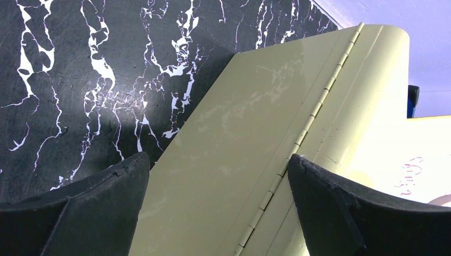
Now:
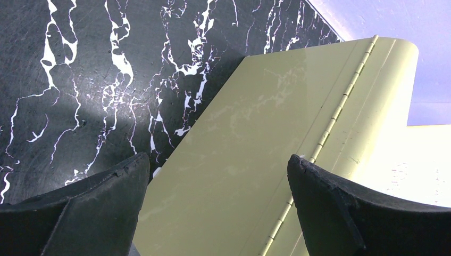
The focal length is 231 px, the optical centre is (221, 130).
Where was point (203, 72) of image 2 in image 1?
[190, 72]
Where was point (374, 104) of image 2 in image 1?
[357, 98]
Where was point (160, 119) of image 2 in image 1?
[147, 122]
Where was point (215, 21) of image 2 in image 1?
[200, 19]
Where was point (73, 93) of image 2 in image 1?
[53, 100]
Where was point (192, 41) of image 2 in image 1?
[176, 41]
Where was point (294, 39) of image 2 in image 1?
[289, 33]
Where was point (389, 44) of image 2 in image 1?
[375, 31]
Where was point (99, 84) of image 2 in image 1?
[79, 90]
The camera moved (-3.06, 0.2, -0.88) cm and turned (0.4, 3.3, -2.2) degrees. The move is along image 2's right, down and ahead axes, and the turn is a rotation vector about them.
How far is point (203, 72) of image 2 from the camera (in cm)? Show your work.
Match in image 1: (190, 72)
Lens distortion: small
Without the rotation = (190, 72) rotated by (-0.4, -3.3, 2.2) degrees = (179, 72)
Disparity in x = 179 - 203 = -24 px
Pixels from centre = 179 - 221 = -42 px
Depth = (focal length * move right - pixels from centre * move ahead) / disparity = (231 * (-3.06) - (-42) * (-0.88)) / (-24) = (-706.86 - 36.96) / (-24) = -743.82 / (-24) = 31.0 cm
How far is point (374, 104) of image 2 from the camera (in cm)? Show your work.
Match in image 1: (357, 98)
Lens distortion: small
Without the rotation = (357, 98) rotated by (-0.4, -3.3, 2.2) degrees = (341, 105)
Disparity in x = 341 - 374 = -33 px
Pixels from centre = 341 - 221 = 120 px
Depth = (focal length * move right - pixels from centre * move ahead) / disparity = (231 * (-3.06) - 120 * (-0.88)) / (-33) = (-706.86 - (-105.6)) / (-33) = -601.26 / (-33) = 18.2 cm
